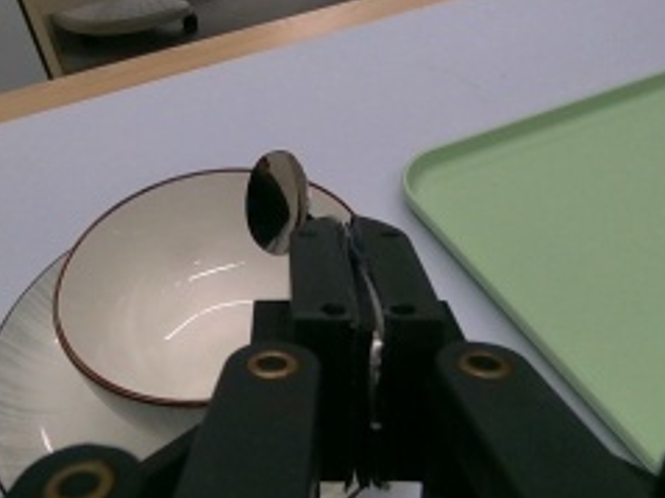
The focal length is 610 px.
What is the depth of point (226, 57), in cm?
53.5
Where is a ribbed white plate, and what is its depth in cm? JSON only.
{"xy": [18, 393], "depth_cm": 24.2}
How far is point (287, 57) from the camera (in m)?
0.483
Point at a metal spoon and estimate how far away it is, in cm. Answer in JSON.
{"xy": [276, 198], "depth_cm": 18.8}
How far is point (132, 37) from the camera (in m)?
1.875
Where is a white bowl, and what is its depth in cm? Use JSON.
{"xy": [165, 299], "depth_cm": 26.1}
